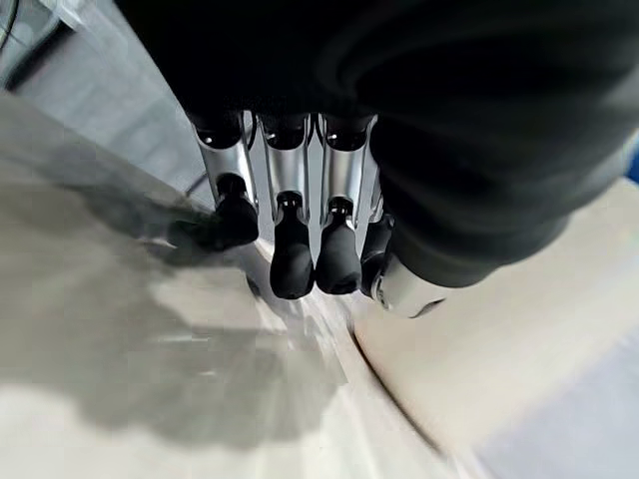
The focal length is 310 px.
Operator: Compare the point at (299,73) with the point at (13,115): which one is closer to the camera?
Robot: The point at (299,73).
Operator: Can you tell me whether the point at (318,101) or the point at (511,409) is closer to the camera?
Robot: The point at (318,101).
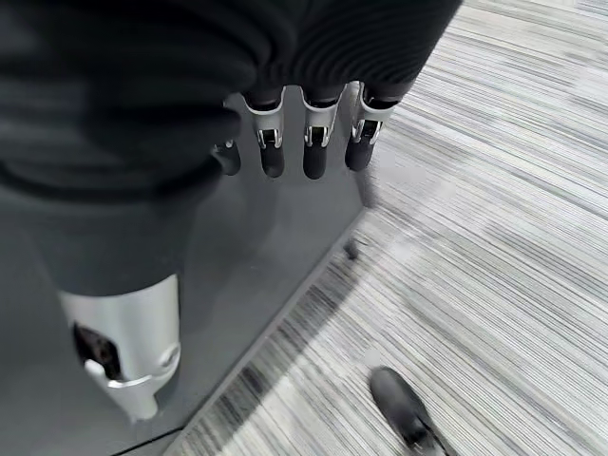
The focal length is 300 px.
Operator: Compare the point at (281,346) with the point at (531,330): which one is closer to the camera?
Robot: The point at (531,330).
Operator: Can you tell me whether the point at (544,57) or the point at (205,149) is closer to the camera?
Robot: The point at (205,149).
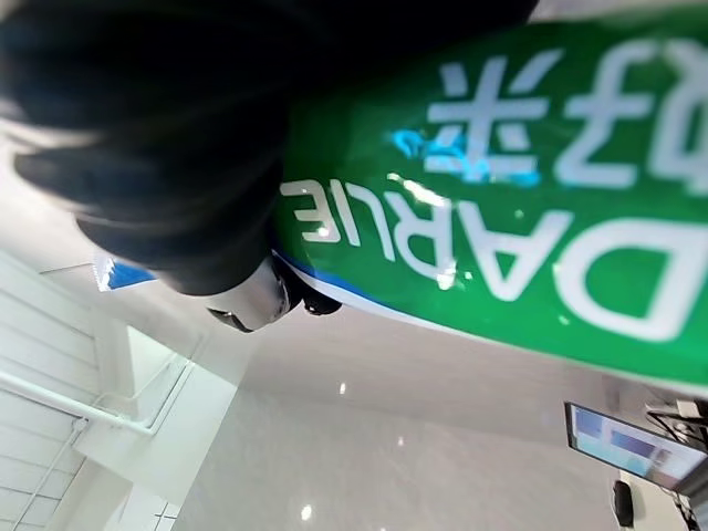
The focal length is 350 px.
Operator: Compare the point at (347,129) with the point at (60,49): which one is closer to the camera?
Robot: The point at (60,49).
Operator: Can you tell me whether the point at (468,125) or the point at (487,512) is closer to the camera?
Robot: The point at (468,125).
